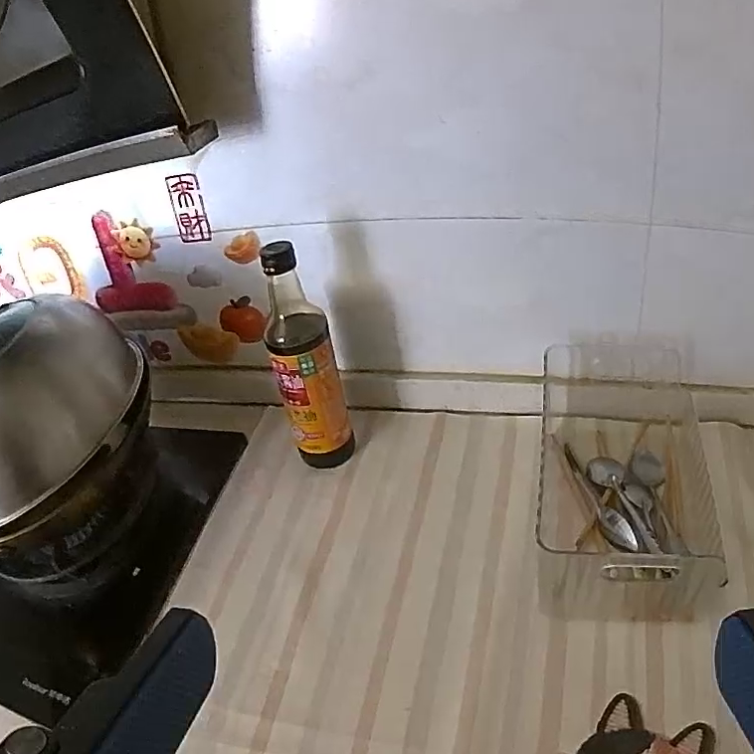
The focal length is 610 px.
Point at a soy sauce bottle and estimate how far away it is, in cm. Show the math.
Position in the image: (305, 377)
Edges: (268, 362), (334, 347)
Size in the image = √((334 − 268)² + (362 − 347)²) = 68 px
Physical size ≈ 6.3 cm
Depth = focal length × physical size / size in the image = 610 × 6.3 / 68 = 56.5 cm
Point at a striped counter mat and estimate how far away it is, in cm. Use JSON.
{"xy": [417, 556], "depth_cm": 53.8}
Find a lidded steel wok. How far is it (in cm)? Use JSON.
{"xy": [28, 427], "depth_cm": 41.0}
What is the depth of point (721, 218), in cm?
49.1
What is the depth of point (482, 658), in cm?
46.0
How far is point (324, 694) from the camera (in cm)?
44.1
